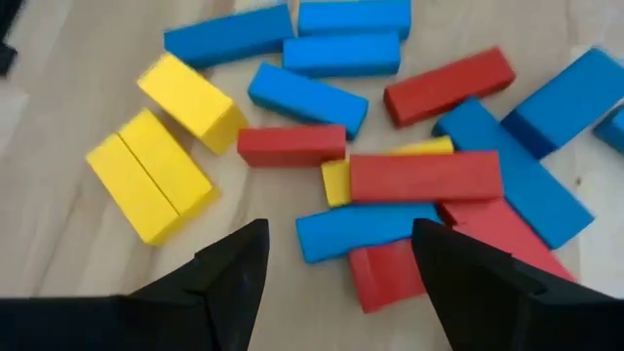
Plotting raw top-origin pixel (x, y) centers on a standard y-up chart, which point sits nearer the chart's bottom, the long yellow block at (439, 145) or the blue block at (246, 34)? the blue block
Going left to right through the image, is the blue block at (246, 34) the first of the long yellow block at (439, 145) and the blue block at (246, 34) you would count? yes
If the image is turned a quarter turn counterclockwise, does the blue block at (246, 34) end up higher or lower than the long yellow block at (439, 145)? lower
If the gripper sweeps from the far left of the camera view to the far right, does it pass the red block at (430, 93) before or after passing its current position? after
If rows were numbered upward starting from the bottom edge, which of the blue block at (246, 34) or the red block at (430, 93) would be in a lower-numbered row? the red block
